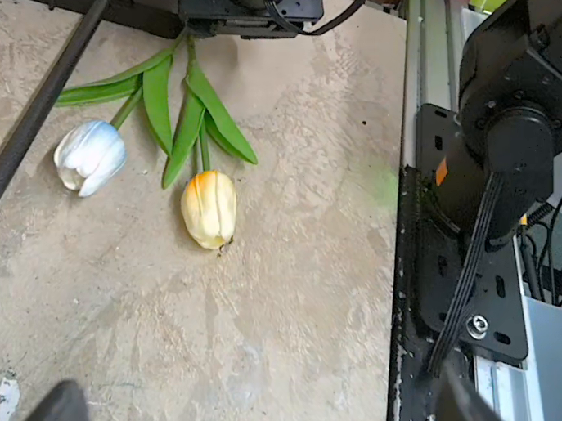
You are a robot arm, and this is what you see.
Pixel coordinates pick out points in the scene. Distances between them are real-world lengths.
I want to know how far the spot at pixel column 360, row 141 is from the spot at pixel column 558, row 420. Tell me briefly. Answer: About 21.0 centimetres, straight-line.
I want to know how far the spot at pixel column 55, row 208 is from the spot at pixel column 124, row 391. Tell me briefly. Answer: About 11.2 centimetres, straight-line.
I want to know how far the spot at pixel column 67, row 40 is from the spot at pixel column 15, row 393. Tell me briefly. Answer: About 25.0 centimetres, straight-line.
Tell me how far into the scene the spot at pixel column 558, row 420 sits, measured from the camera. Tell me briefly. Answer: 35.1 centimetres, roughly.
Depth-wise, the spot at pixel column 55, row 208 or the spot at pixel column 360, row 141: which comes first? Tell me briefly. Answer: The spot at pixel column 55, row 208 is nearer.
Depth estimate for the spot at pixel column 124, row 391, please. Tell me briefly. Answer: 29.5 centimetres, roughly.
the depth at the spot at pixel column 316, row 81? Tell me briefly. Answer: About 47.0 centimetres from the camera.
